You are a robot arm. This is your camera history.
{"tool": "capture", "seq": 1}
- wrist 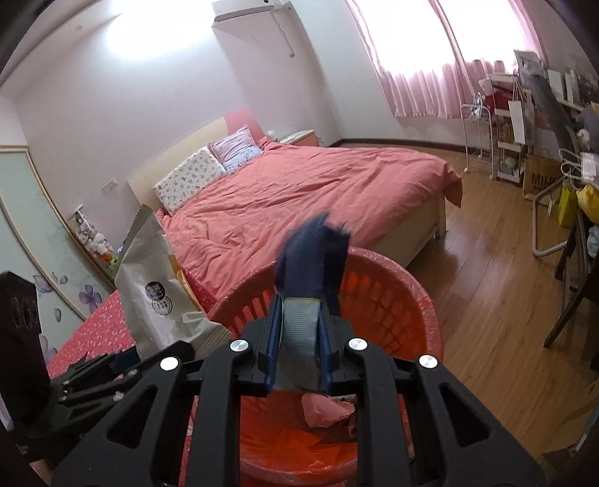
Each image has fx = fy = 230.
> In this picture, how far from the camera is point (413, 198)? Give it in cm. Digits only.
75.2
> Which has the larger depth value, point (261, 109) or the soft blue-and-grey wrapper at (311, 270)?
point (261, 109)
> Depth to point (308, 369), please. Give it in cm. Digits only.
9.3
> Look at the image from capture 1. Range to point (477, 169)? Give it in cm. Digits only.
137.1
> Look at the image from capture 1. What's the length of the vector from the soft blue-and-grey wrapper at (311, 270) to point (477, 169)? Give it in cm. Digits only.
198.2
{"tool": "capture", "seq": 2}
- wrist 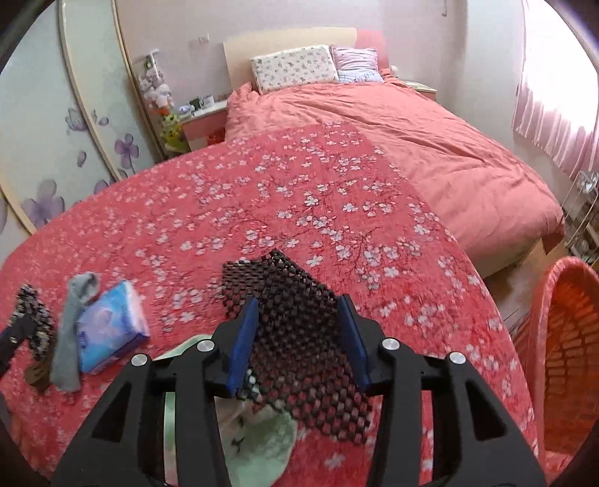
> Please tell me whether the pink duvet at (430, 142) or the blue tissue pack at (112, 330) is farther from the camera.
pink duvet
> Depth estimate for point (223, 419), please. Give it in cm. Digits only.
8.8
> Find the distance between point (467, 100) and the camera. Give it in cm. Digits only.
173.4
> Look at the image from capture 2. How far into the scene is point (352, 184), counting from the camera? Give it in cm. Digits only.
21.1
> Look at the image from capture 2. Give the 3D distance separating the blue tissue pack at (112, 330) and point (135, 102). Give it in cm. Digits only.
219.4
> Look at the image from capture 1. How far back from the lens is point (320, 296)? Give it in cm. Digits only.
10.6
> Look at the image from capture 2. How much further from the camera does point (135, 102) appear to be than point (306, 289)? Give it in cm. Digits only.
119.4
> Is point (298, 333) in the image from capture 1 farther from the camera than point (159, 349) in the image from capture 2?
no
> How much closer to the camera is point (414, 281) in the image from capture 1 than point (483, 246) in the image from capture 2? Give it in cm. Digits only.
26.6
